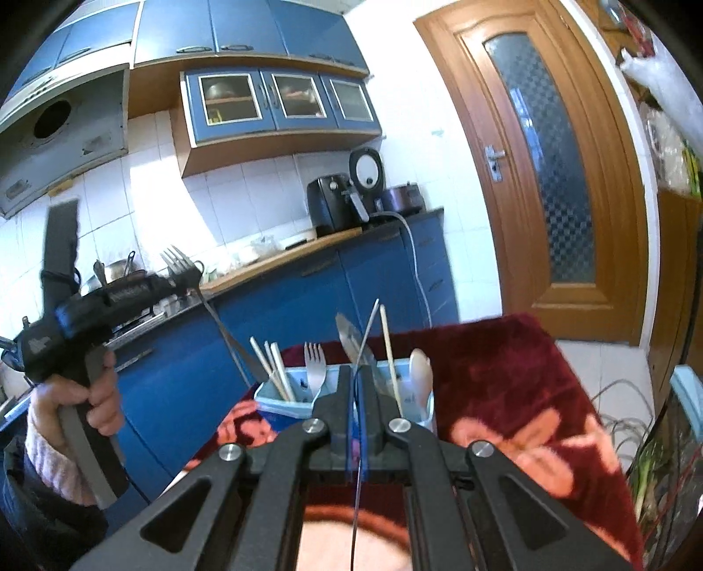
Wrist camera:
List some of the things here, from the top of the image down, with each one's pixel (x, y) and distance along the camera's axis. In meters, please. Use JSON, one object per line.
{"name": "blue wall cabinet", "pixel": [299, 100], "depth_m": 1.000}
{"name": "blue wall cabinet", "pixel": [230, 102], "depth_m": 0.789}
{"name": "blue wall cabinet", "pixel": [353, 109], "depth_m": 1.214}
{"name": "black air fryer", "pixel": [335, 204], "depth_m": 1.158}
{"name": "blue wall cabinet", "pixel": [378, 266], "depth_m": 1.086}
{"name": "blue wall cabinet", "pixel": [184, 379], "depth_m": 0.605}
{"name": "dark red floral blanket", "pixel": [504, 382], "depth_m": 0.323}
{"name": "light blue plastic basket", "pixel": [280, 413], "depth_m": 0.248}

